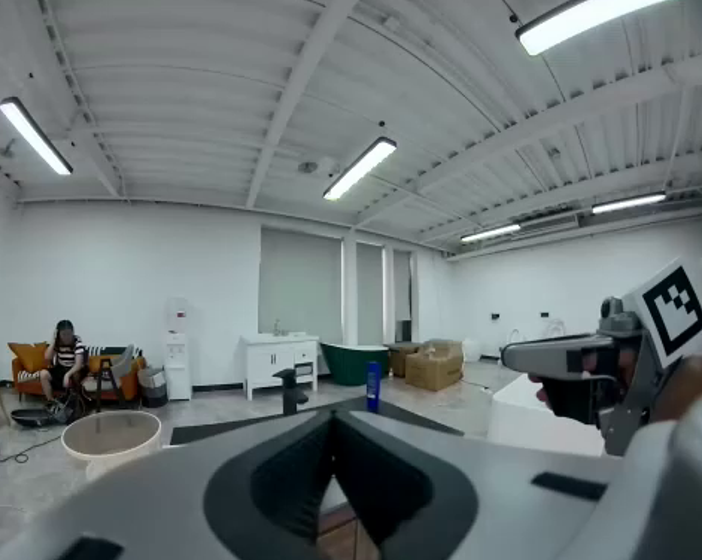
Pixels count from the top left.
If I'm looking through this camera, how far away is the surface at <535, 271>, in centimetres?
That's 403.1 cm.

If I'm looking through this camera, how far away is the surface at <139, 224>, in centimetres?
That's 219.8 cm.

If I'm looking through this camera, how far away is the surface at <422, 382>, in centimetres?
That's 291.1 cm.

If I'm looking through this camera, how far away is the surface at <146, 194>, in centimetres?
That's 214.8 cm.

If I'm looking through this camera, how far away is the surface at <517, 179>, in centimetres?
That's 255.7 cm.

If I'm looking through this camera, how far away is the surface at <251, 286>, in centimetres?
That's 297.4 cm.

